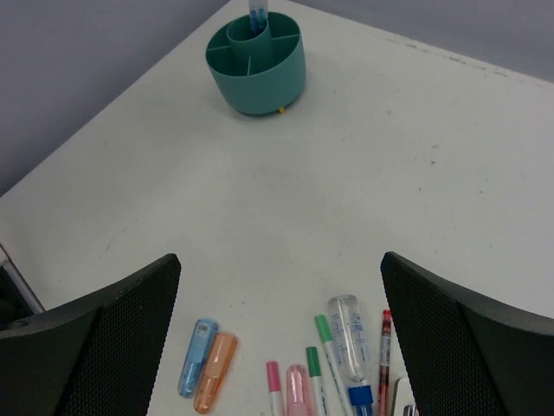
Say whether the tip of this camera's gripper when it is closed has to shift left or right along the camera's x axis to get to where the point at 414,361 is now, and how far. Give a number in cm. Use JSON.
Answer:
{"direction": "right", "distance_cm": 4.6}

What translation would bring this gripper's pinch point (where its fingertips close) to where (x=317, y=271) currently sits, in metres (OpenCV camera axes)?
(0.043, 0.054, 0.272)

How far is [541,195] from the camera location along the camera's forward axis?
411mm

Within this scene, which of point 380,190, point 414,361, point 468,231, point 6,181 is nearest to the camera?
point 414,361

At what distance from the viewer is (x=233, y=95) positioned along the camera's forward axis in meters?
0.518

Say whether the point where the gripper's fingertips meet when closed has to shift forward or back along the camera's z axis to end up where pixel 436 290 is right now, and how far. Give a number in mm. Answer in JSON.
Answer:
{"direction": "back", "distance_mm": 49}

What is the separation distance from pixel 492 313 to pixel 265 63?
49.7 cm

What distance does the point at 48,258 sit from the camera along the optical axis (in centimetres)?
51.2

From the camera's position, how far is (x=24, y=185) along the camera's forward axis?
599 millimetres

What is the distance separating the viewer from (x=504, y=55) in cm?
53.1

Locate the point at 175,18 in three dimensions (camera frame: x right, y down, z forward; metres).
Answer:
(-0.232, -0.414, 0.718)

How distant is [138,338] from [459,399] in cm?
9.5

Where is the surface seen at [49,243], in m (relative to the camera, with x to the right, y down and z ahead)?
(-0.365, 0.046, 0.526)

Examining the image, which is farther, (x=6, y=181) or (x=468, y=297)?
(x=6, y=181)

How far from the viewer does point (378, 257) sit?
41.5 cm

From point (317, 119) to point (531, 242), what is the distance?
0.331 m

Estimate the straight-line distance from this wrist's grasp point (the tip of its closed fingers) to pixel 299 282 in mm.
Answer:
279

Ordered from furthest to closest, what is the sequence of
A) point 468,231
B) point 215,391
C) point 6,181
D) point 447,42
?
point 6,181, point 447,42, point 468,231, point 215,391

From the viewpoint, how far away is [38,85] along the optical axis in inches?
23.41

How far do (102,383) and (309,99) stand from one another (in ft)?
1.755

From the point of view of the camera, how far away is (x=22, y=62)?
22.16 inches

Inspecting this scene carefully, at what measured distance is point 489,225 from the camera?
0.406 metres

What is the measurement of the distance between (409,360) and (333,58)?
57.7cm

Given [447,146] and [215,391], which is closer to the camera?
[215,391]

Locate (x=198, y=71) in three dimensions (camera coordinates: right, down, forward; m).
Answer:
(-0.164, -0.272, 0.651)

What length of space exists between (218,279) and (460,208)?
0.319 m
